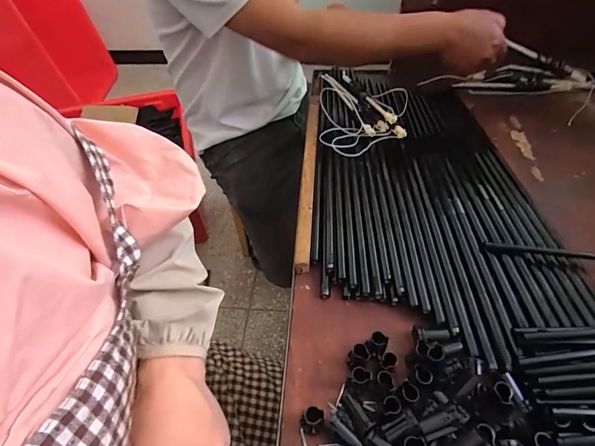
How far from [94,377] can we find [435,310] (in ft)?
1.06

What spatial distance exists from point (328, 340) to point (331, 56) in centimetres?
60.2

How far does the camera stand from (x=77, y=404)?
0.18 m

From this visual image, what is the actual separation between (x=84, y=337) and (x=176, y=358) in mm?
102

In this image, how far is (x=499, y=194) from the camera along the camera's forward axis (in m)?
0.48

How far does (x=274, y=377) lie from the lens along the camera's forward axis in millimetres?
512

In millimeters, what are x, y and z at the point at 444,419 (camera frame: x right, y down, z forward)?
(130, 173, 297)

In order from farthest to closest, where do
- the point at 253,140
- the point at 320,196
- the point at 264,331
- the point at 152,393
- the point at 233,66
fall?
the point at 264,331 > the point at 253,140 > the point at 233,66 > the point at 320,196 > the point at 152,393

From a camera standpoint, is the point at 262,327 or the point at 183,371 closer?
the point at 183,371

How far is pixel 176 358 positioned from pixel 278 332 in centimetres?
87.5

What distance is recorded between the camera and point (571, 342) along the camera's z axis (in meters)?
0.33

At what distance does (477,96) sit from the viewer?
2.253 ft

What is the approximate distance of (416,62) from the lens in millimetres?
632

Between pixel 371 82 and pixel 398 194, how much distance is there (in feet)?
1.18

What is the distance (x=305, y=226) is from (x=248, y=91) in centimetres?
41.9

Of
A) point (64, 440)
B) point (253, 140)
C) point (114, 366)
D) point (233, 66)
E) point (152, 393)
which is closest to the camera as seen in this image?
point (64, 440)

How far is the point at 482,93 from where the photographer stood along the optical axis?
693 mm

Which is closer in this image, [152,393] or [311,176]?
[152,393]

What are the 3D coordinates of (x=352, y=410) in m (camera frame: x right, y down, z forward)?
(0.053, 0.180, 0.326)

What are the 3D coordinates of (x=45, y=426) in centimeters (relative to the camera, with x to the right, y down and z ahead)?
(-12.0, 9.7, 16.6)

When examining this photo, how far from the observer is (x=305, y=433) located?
32.2 cm

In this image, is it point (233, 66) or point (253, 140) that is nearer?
point (233, 66)

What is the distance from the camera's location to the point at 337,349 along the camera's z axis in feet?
1.22
